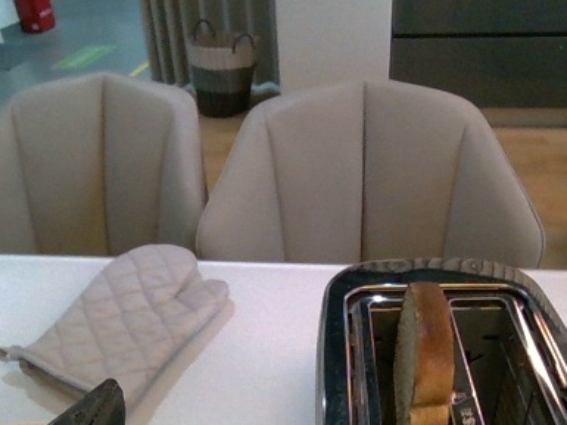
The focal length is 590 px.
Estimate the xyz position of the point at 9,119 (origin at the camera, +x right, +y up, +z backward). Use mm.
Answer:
(-454, 152, -1018)

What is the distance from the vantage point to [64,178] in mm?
1031

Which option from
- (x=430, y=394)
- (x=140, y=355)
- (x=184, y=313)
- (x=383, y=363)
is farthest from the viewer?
(x=184, y=313)

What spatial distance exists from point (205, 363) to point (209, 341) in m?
0.036

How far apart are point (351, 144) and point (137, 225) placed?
1.268 ft

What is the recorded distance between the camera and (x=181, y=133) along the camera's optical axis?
94.3cm

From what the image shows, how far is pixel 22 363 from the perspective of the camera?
0.586 meters

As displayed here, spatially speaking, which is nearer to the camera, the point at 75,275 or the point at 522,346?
the point at 522,346

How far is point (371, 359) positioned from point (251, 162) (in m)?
0.573

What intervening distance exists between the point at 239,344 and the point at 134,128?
48.7 centimetres

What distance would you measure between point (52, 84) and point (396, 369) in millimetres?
874

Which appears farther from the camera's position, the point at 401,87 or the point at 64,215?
the point at 64,215

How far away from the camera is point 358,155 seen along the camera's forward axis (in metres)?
0.913

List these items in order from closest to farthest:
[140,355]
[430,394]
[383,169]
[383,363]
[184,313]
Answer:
[430,394] → [383,363] → [140,355] → [184,313] → [383,169]

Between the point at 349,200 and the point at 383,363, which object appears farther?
the point at 349,200

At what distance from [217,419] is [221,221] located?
0.354 meters

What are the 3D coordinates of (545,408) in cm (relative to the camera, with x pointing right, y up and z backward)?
(14.3, -10.7, -30.3)

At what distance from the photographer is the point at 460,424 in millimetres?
285

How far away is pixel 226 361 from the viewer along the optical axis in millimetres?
616

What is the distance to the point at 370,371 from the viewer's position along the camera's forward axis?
32.7cm

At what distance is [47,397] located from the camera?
0.578 metres

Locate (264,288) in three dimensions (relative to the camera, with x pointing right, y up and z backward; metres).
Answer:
(-0.024, -0.097, -0.738)

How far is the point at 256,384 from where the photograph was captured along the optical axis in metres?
0.583
